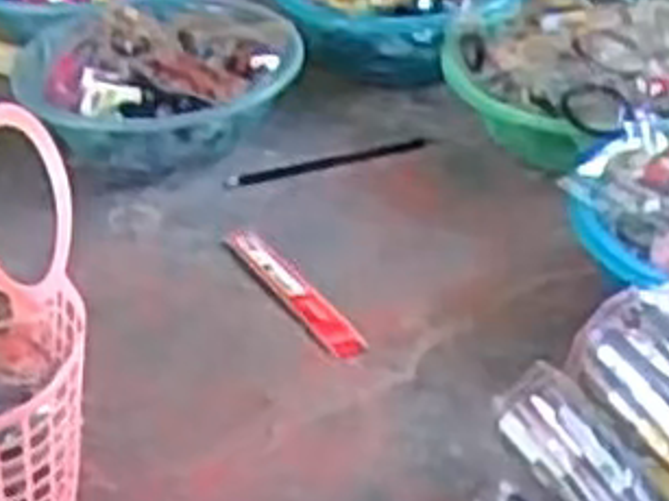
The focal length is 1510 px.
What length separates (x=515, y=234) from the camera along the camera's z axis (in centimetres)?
120.5

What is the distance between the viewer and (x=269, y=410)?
101.5cm

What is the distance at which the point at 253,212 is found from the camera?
1228mm

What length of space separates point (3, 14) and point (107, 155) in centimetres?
25.1

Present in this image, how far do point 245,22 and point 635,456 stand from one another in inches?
25.92

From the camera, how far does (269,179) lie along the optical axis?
1282mm

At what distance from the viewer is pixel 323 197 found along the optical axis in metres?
1.25

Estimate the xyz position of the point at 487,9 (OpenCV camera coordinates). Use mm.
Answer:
(134, -212, 1351)

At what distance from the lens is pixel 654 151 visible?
1.11 m

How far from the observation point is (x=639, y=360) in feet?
2.84

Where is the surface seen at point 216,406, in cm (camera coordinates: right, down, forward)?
(-8.0, 10.5, 101.7)

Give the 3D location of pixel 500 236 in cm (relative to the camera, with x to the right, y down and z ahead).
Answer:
(13.0, -1.1, 120.3)

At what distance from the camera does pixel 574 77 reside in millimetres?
1203

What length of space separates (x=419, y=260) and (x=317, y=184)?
14.3 cm

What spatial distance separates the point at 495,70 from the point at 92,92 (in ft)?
1.10

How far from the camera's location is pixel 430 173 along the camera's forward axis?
1.29 meters
